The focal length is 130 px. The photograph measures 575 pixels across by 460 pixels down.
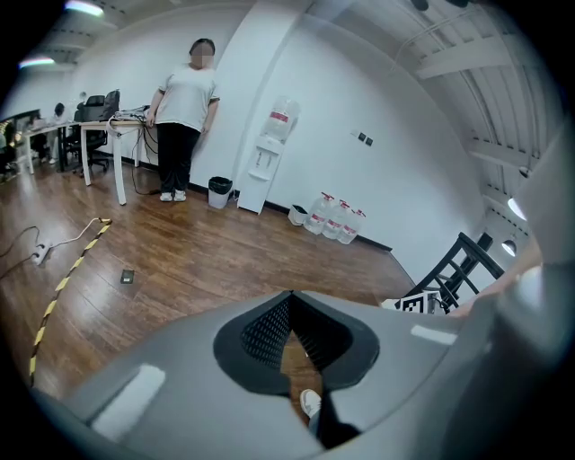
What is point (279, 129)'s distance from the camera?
1236 mm

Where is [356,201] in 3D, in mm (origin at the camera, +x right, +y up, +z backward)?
(969, 358, -1805)

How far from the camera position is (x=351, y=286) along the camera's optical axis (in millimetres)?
1200

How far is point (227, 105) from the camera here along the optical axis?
103.1 cm

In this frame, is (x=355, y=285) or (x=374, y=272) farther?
(x=374, y=272)

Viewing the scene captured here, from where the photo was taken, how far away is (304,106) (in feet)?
4.099

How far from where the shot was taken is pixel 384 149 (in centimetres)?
147.4

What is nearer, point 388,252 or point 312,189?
point 312,189

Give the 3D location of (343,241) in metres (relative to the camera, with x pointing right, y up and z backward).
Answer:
(0.810, -0.214, -1.901)

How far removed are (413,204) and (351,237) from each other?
1.342 metres

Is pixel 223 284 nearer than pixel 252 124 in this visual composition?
Yes

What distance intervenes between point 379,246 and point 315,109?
2.448 meters

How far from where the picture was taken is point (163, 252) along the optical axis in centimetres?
71.9

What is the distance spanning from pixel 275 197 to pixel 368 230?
62.74 inches

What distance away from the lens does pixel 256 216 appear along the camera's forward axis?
1592 millimetres

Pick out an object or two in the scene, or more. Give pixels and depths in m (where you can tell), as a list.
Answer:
- water dispenser (269, 148)
- person (184, 118): 0.772 m
- bin (220, 190): 1.292 m
- small dark square (127, 278)

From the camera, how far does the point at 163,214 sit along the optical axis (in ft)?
3.186

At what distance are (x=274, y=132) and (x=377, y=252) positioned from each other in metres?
2.450
